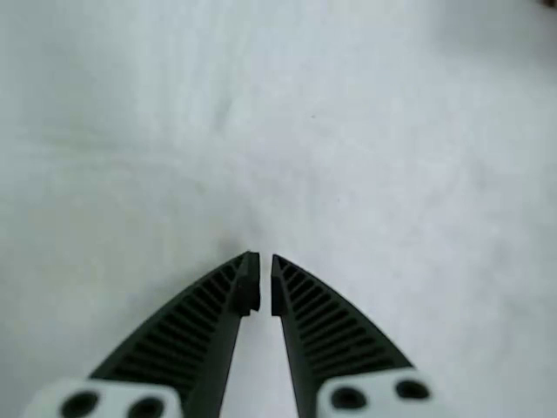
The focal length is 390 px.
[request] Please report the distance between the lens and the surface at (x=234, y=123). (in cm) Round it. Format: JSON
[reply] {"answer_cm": 14}
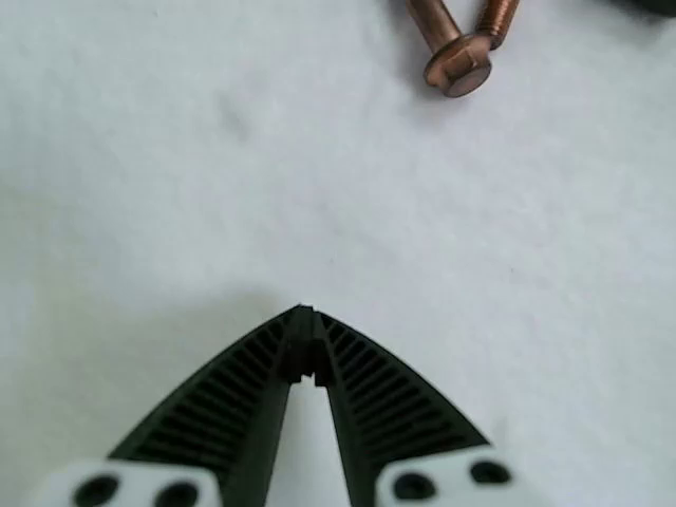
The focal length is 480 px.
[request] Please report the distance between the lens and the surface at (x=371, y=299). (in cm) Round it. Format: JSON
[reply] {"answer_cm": 14}
